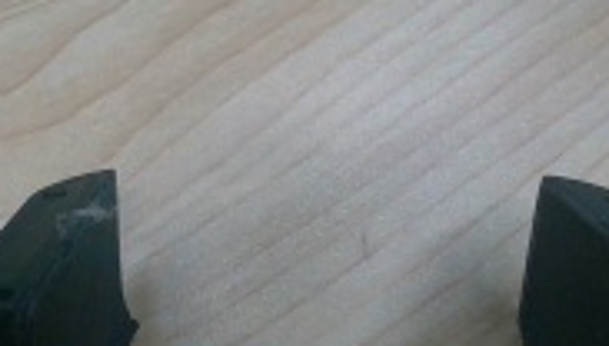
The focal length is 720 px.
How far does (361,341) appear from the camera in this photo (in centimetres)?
10.6

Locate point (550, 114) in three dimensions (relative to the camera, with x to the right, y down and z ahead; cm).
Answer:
(4.3, -1.0, 12.9)

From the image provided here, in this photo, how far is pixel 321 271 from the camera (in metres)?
0.111

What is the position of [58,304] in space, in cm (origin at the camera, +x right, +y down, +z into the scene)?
(-2.6, 1.4, 7.3)

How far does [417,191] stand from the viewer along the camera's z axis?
12.0cm

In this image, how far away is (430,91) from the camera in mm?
131

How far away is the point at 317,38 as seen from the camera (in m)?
0.136

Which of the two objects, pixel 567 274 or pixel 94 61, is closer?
pixel 567 274

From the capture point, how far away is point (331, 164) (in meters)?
0.122

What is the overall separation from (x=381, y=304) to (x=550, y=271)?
0.095ft

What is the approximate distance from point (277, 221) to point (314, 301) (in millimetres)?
15

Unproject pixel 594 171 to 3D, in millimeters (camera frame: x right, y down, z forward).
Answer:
(48, 0, 123)

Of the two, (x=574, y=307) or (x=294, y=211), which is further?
(x=294, y=211)

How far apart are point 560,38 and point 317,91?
0.047 metres

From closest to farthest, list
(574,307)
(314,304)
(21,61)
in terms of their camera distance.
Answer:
(574,307)
(314,304)
(21,61)

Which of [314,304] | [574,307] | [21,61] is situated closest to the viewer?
[574,307]

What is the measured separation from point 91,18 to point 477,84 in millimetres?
72

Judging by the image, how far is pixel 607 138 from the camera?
127 millimetres

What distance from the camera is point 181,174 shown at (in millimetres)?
119

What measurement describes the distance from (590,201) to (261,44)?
7.0 centimetres

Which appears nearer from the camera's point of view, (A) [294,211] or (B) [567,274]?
(B) [567,274]

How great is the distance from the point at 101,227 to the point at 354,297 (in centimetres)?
4.2

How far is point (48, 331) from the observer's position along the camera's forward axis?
0.070 m
